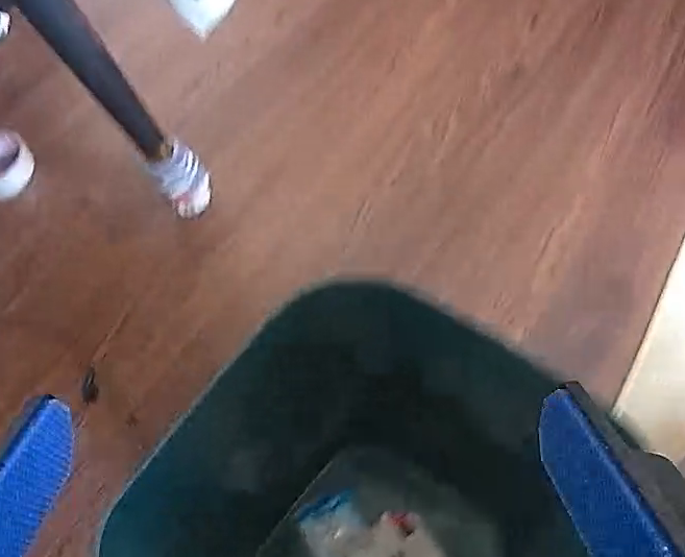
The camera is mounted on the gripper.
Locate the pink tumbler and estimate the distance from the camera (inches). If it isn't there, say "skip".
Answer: skip
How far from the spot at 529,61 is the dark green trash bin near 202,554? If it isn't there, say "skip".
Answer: 27.4 in.
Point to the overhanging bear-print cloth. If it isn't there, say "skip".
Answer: skip
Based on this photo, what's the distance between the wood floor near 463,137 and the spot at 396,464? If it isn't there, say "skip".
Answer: 15.2 in.
